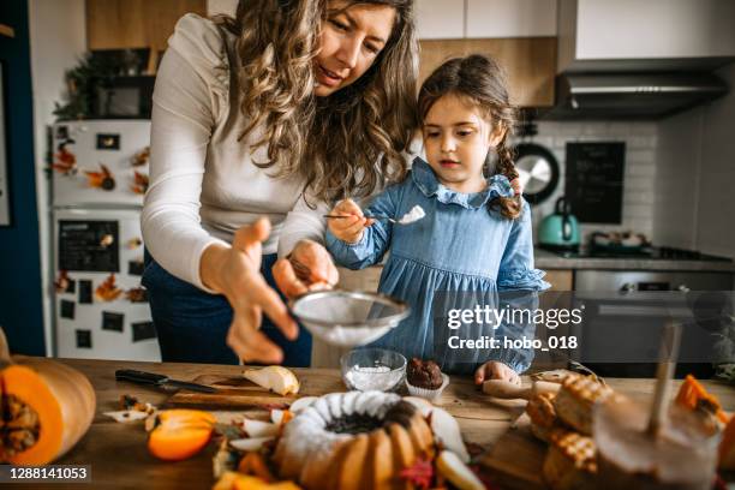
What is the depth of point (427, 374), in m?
0.933
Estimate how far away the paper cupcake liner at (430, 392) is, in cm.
92.6
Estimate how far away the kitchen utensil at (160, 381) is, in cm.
97.6
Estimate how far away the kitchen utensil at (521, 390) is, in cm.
93.7
